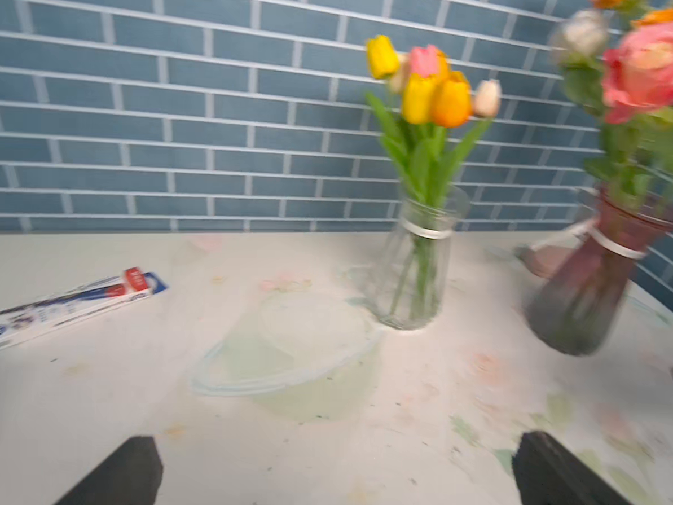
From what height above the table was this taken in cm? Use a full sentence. The lens's height over the table is 36.8 cm.
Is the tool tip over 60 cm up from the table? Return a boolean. False
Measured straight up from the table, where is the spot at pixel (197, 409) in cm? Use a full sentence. Measured up from the table, the spot at pixel (197, 409) is at 0.0 cm.
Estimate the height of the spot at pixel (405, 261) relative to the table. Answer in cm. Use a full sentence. Measured up from the table, the spot at pixel (405, 261) is at 9.8 cm.
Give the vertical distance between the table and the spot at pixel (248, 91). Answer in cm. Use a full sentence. Relative to the table, the height of the spot at pixel (248, 91) is 21.4 cm.
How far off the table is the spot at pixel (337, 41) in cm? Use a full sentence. Measured up from the table, the spot at pixel (337, 41) is at 29.6 cm.
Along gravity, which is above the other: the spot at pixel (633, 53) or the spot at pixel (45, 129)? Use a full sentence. The one that's higher is the spot at pixel (633, 53).
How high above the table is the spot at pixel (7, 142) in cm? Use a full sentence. Measured up from the table, the spot at pixel (7, 142) is at 12.3 cm.
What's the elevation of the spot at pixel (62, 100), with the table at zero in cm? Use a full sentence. The spot at pixel (62, 100) is 18.3 cm above the table.
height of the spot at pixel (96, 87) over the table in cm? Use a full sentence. Measured up from the table, the spot at pixel (96, 87) is at 20.2 cm.
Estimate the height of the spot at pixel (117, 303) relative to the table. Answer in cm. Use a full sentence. Relative to the table, the height of the spot at pixel (117, 303) is 0.0 cm.
